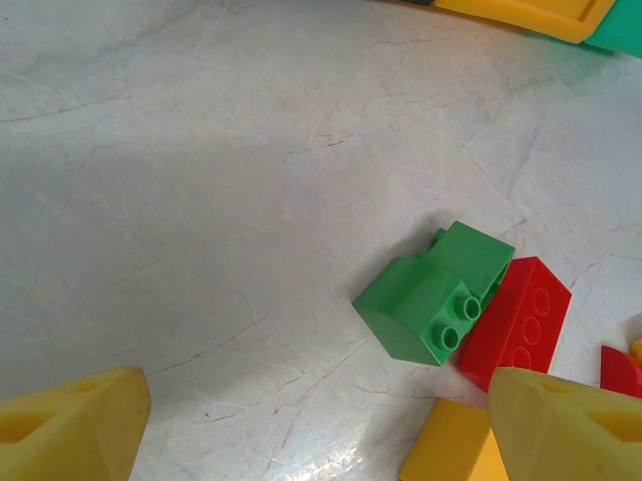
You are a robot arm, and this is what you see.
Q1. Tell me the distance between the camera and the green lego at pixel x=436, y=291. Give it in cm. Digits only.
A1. 15.3

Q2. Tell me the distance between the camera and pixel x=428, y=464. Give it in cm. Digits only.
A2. 15.3

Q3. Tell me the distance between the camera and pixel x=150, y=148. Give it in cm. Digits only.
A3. 13.6

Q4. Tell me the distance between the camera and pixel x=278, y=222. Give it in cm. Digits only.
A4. 15.4

